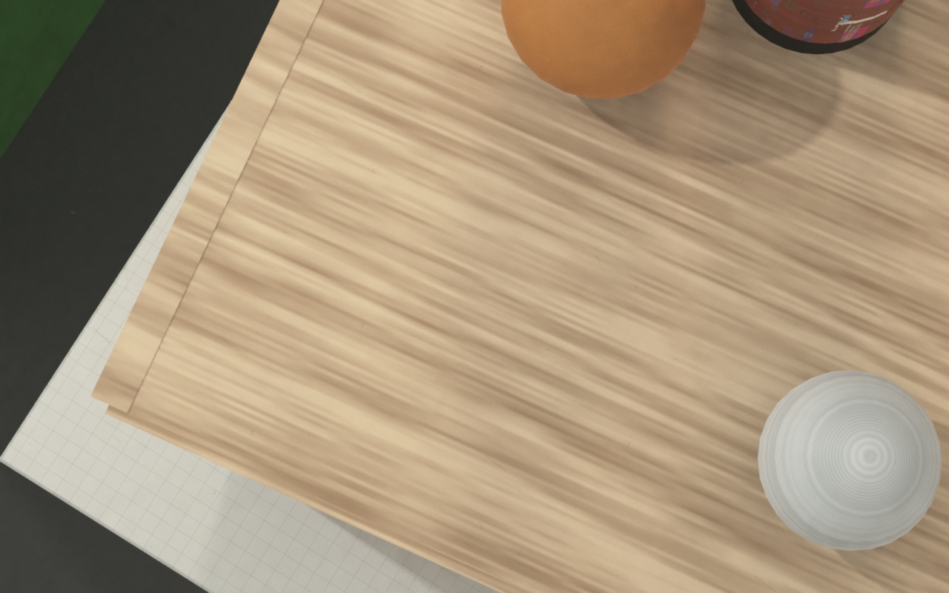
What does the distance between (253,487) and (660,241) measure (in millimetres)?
459

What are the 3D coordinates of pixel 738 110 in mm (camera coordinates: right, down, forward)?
(98, -70, 656)

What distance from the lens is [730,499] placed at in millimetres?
637

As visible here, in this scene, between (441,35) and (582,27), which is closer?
(582,27)

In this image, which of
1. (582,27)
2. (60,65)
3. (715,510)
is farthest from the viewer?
(60,65)

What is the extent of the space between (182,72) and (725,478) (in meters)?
1.19

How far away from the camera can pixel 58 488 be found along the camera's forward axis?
104.0 centimetres

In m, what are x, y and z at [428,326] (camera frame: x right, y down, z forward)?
(-0.017, 0.011, 0.645)

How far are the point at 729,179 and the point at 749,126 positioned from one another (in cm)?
2.2

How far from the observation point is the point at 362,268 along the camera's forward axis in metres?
0.65

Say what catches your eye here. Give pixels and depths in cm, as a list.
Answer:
- ball (850, 460): 57.8 cm

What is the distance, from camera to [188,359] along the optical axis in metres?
0.64

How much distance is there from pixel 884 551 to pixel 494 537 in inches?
5.55

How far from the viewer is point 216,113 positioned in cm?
172.0

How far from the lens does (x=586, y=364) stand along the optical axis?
643 millimetres

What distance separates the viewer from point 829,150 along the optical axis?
2.148 ft

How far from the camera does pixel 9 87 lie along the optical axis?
163.2 cm

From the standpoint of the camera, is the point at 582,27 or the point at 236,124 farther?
the point at 236,124
